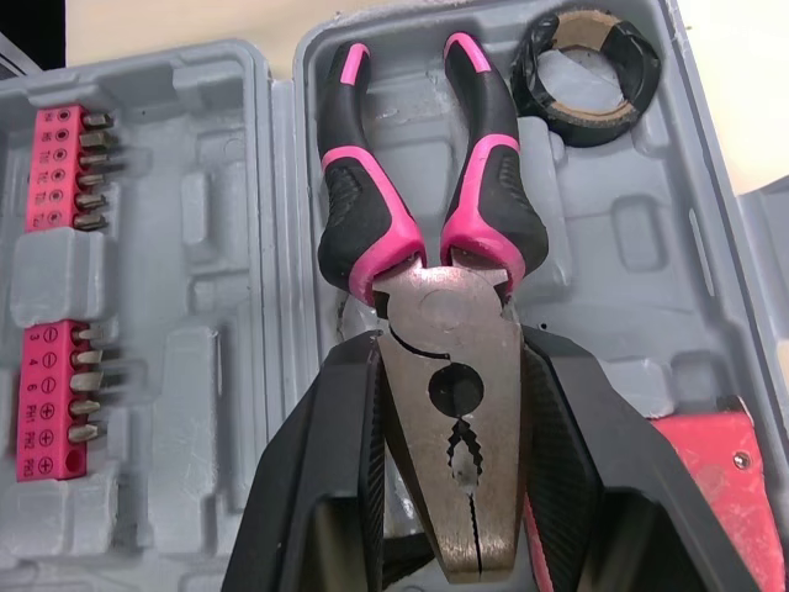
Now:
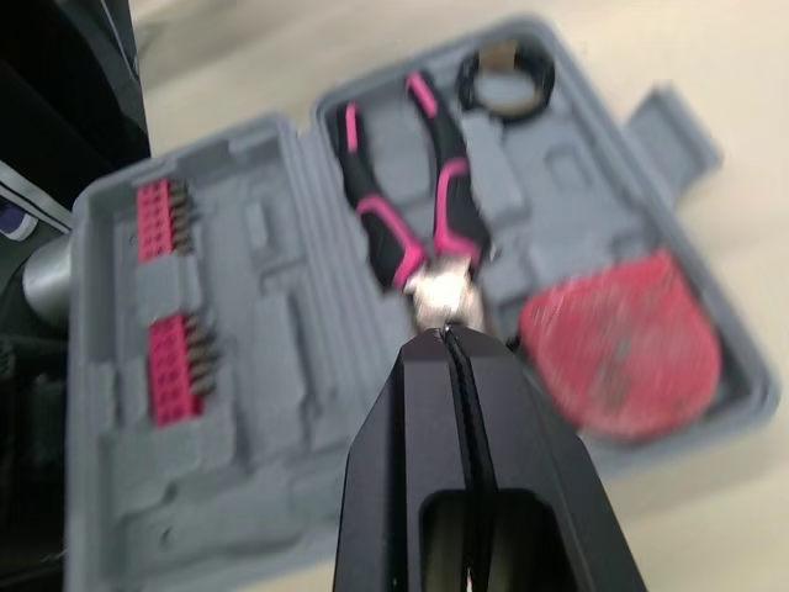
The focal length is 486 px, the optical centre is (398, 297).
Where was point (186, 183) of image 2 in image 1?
[110, 115]
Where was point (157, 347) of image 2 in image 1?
[31, 362]
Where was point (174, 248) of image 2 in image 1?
[76, 217]
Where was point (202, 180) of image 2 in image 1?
[135, 113]
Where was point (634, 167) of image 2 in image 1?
[737, 265]
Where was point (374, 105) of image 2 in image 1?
[389, 59]
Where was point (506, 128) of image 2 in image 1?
[567, 149]
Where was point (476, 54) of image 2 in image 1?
[555, 15]
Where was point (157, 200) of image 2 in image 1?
[62, 136]
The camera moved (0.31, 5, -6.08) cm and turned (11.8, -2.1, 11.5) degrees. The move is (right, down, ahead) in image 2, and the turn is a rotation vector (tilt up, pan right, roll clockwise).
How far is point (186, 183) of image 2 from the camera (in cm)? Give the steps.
In image 1: (110, 115)
Lens distortion: small
Without the rotation = (110, 115) rotated by (-11.8, 2.1, -11.5) degrees = (126, 279)
Parallax in y = 279 - 183 = 96 px
Pixels from centre = 279 - 297 = -18 px
Depth = (focal length * move down - pixels from centre * move ahead) / parallax = (486 * 5 - (-18) * (-6.08)) / 96 = (2430 - 109.44) / 96 = 2320.56 / 96 = 24.2 cm
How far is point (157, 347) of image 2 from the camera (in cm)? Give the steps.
In image 1: (31, 362)
Lens distortion: small
Without the rotation = (31, 362) rotated by (-11.8, 2.1, -11.5) degrees = (66, 539)
Parallax in y = 539 - 347 = 192 px
Pixels from centre = 539 - 297 = 242 px
Depth = (focal length * move down - pixels from centre * move ahead) / parallax = (486 * 5 - 242 * (-6.08)) / 192 = (2430 - (-1471.36)) / 192 = 3901.36 / 192 = 20.3 cm
